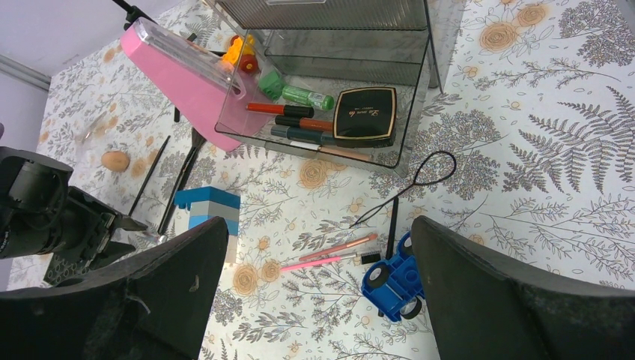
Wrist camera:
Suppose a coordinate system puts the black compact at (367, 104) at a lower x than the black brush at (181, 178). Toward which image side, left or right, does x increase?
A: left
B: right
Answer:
A: left
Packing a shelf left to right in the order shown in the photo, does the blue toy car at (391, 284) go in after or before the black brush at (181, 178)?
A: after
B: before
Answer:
A: after
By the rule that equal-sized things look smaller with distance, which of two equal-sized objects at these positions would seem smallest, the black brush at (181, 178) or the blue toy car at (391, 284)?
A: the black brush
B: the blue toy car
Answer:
A: the black brush
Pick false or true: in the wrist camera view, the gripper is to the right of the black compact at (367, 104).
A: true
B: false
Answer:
B: false
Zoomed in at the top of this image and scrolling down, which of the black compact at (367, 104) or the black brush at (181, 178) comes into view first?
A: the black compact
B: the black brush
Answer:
A: the black compact
